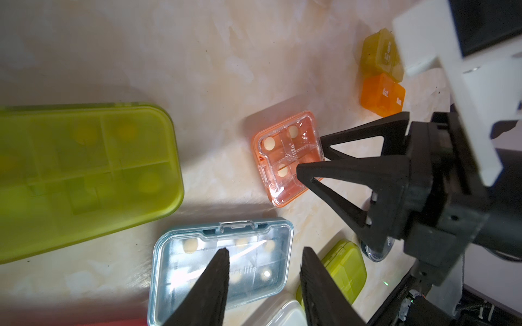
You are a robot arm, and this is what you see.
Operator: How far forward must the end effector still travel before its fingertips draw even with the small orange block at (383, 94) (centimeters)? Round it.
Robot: 17
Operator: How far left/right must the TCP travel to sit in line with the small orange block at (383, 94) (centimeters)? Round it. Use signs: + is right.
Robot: 15
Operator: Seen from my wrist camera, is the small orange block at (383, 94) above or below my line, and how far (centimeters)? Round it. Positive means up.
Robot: 5
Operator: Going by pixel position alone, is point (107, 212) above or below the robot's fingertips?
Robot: above
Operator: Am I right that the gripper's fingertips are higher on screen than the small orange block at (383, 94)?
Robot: no
